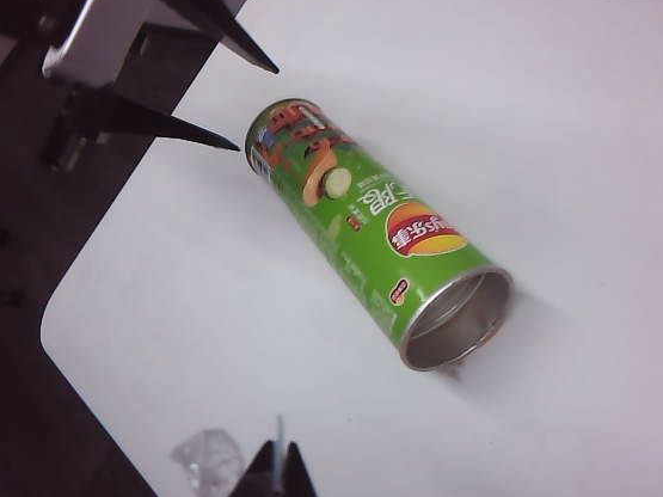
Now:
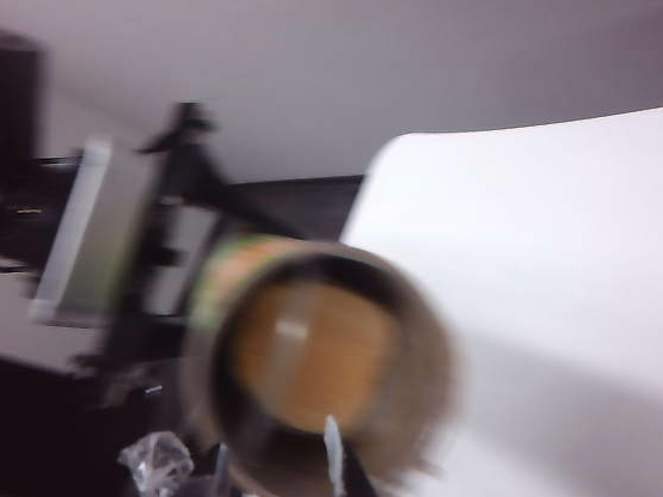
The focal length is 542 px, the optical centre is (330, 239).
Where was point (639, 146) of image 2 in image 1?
[526, 31]
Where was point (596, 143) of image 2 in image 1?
[488, 23]
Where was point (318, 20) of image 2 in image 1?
out of view
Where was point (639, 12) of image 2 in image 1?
out of view
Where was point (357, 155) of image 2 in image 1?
hidden
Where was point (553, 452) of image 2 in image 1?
hidden
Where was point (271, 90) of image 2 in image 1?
out of view
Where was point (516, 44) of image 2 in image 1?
out of view
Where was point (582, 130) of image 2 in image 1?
[477, 9]
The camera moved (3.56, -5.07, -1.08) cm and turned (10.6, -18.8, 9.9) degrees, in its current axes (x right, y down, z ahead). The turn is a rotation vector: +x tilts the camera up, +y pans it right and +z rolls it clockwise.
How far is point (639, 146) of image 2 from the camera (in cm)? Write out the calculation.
In image 1: (526, 31)
Lens distortion: small
With the camera's turn undone = (526, 31) rotated by (-10.6, 18.8, -9.9) degrees = (703, 64)
Parallax in y = 64 - 146 = -82 px
Pixels from centre = 64 - 239 = -175 px
Depth = (focal length * move down - pixels from centre * move ahead) / parallax = (542 * (-5.07) - (-175) * (-1.08)) / (-82) = (-2747.94 - 189) / (-82) = -2936.94 / (-82) = 35.8 cm
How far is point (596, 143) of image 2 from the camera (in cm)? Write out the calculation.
In image 1: (488, 23)
Lens distortion: small
With the camera's turn undone = (488, 23) rotated by (-10.6, 18.8, -9.9) degrees = (653, 68)
Parallax in y = 68 - 143 = -75 px
Pixels from centre = 68 - 239 = -171 px
Depth = (focal length * move down - pixels from centre * move ahead) / parallax = (542 * (-5.07) - (-171) * (-1.08)) / (-75) = (-2747.94 - 184.68) / (-75) = -2932.62 / (-75) = 39.1 cm
